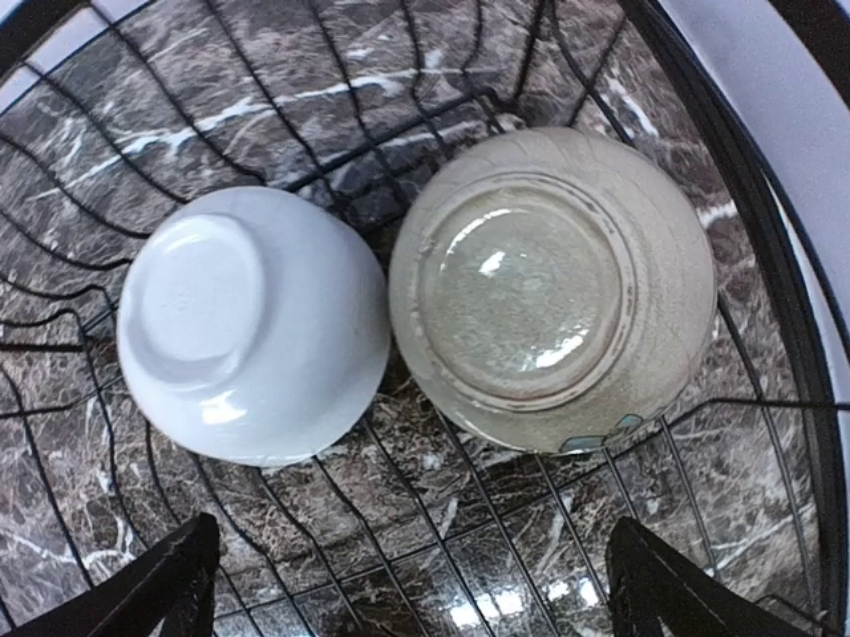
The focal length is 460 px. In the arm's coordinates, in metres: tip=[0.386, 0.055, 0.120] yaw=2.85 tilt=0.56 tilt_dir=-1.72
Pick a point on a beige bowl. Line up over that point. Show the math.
Beige bowl: pixel (553, 295)
Where the gripper would land: (437, 459)
Error right in the picture: about 0.034 m
Error up in the picture: about 0.059 m
Picture right, in the arm's axes = (cos(yaw), sin(yaw)) = (cos(2.85), sin(2.85)) = (-0.958, 0.287)
Picture up, in the arm's axes = (-sin(yaw), cos(yaw)) = (-0.287, -0.958)
Move = error right * picture right + error up * picture up = 0.034 * (-0.958, 0.287) + 0.059 * (-0.287, -0.958) = (-0.050, -0.047) m
Goal = tip + move = (0.386, 0.055) + (-0.050, -0.047) = (0.336, 0.008) m
Length of the move = sqrt((-0.050)^2 + (-0.047)^2) = 0.069 m
Lined up to begin with (within 0.02 m)? 0.069 >= 0.02, so no
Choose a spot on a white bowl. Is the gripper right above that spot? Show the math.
White bowl: pixel (255, 324)
Where the gripper would land: (437, 459)
Error right in the picture: about -0.047 m
Error up in the picture: about 0.054 m
Picture right, in the arm's axes = (cos(yaw), sin(yaw)) = (cos(2.85), sin(2.85)) = (-0.958, 0.287)
Picture up, in the arm's axes = (-sin(yaw), cos(yaw)) = (-0.287, -0.958)
Move = error right * picture right + error up * picture up = -0.047 * (-0.958, 0.287) + 0.054 * (-0.287, -0.958) = (0.030, -0.065) m
Goal = tip + move = (0.386, 0.055) + (0.030, -0.065) = (0.416, -0.010) m
Length of the move = sqrt(0.030^2 + (-0.065)^2) = 0.072 m
Lined up (within 0.02 m)? 0.072 >= 0.02, so no
